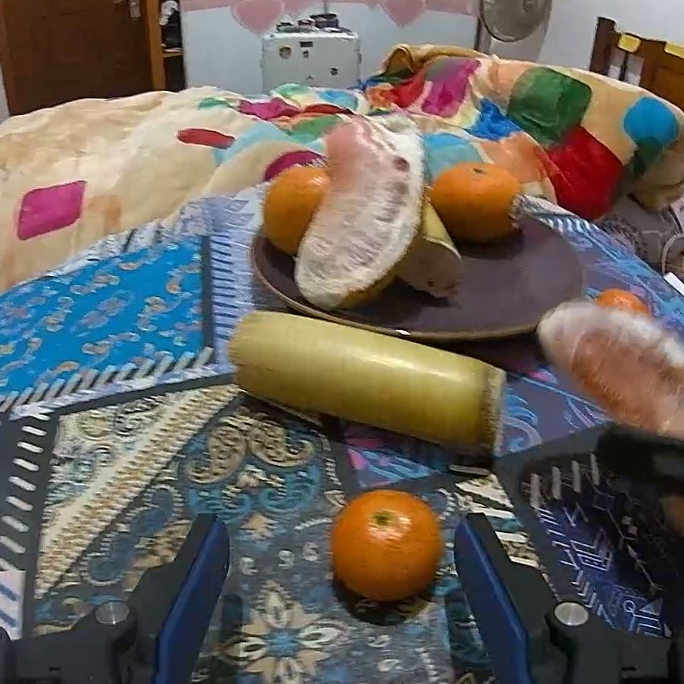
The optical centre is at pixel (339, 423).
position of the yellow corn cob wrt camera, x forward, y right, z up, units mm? (167, 8, 11)
